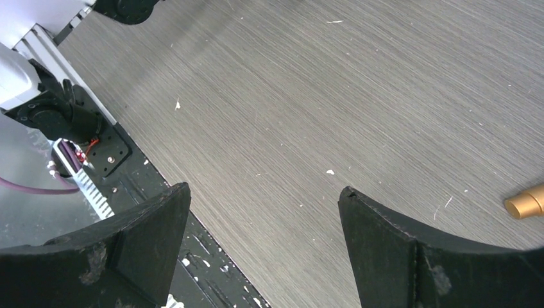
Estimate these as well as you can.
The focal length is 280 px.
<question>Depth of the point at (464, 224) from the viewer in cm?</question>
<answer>around 34.3 cm</answer>
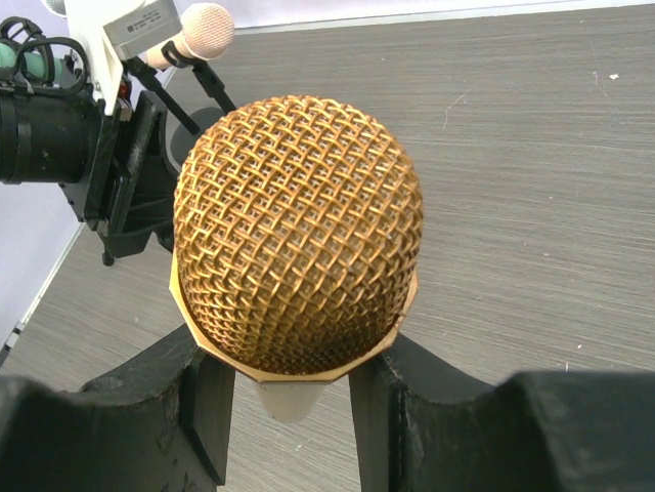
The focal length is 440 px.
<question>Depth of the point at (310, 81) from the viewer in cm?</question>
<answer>around 67.6 cm</answer>
